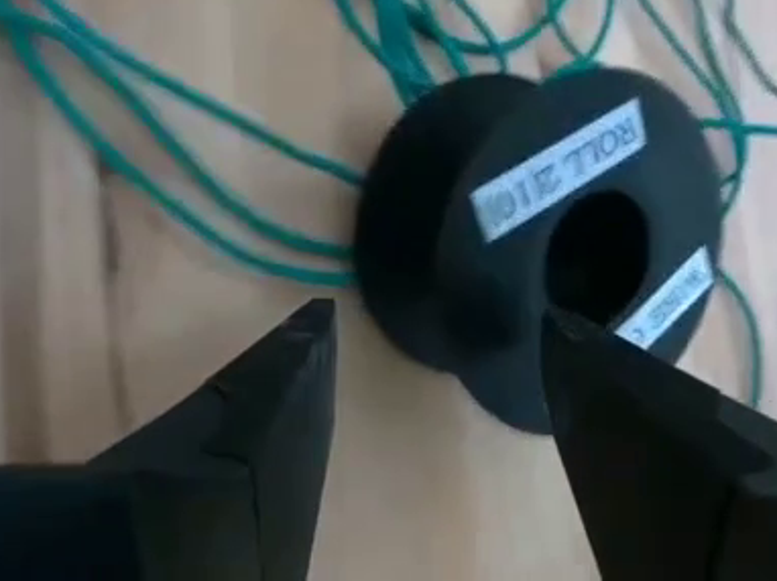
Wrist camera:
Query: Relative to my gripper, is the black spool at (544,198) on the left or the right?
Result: Confirmed: right.
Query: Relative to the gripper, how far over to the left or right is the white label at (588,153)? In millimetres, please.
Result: I'd say 25 mm to the right.
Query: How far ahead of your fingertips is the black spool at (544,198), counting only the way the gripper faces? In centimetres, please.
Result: 0.9 cm from the fingertips.
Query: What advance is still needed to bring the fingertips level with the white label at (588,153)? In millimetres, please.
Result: 14 mm along the approach axis.
